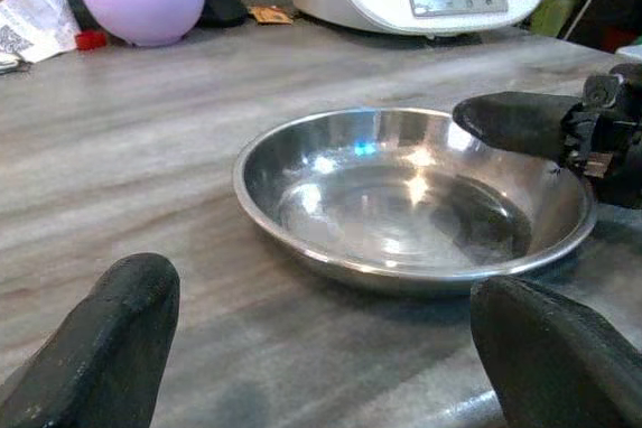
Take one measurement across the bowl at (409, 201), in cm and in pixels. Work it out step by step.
Actual size ~ 14.4 cm
Edges: (239, 201), (595, 201)
Size in pixels = 595 - 239 = 356 px
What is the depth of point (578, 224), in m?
0.17
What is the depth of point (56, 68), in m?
0.45
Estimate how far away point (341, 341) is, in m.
0.17
